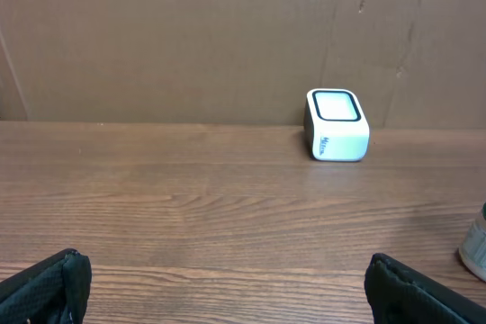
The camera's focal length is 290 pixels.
Operator: fingertips to the white barcode scanner at (336, 125) under 10 inches? Format: JSON
Robot: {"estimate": false}
